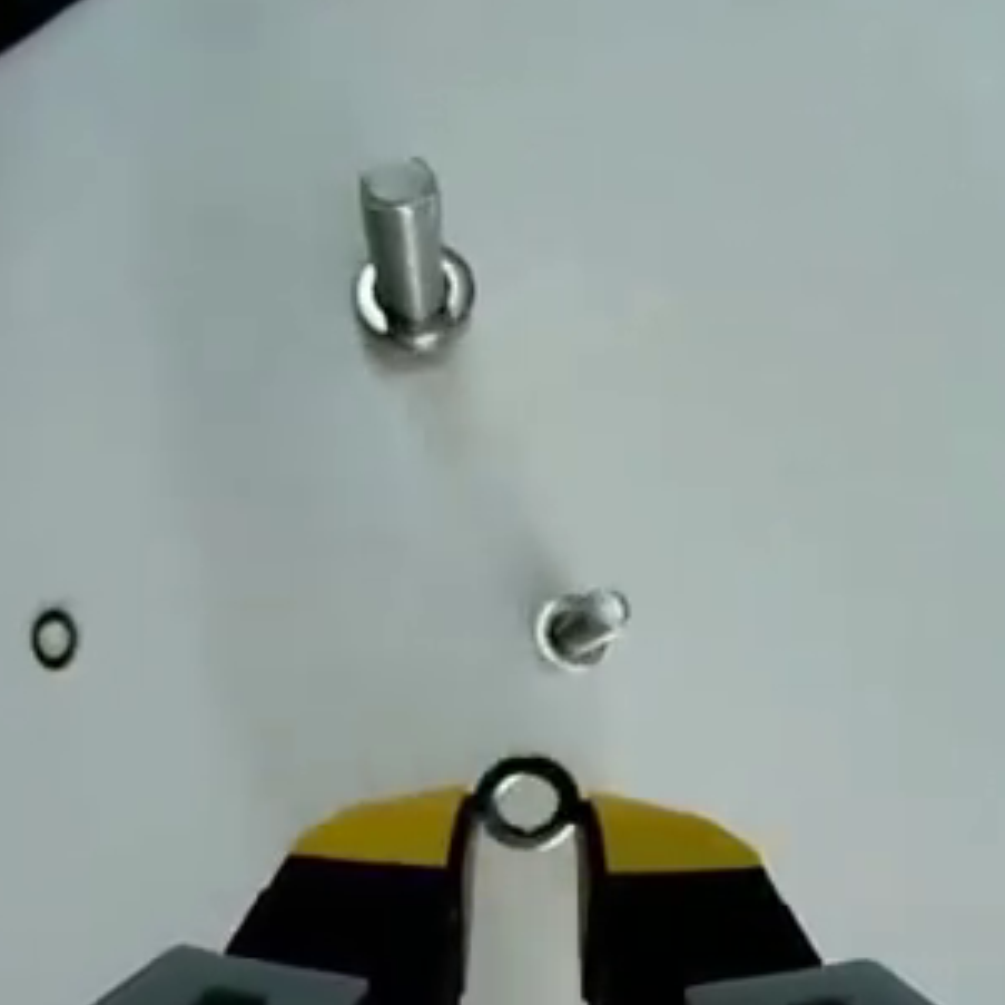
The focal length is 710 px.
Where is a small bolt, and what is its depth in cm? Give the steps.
Location: (579, 626)
Edge pixels: (532, 637), (625, 624)
Apparent size = sqrt((625 - 532)^2 + (637 - 624)^2) = 94 px
True size ≈ 2.6 cm
Depth = focal length * true size / apparent size = 710 * 2.6 / 94 = 19.6 cm
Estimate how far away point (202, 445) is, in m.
0.204
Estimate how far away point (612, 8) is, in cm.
27.1
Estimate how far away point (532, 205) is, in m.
0.232
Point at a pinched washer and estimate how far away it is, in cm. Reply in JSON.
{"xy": [525, 802], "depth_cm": 12.4}
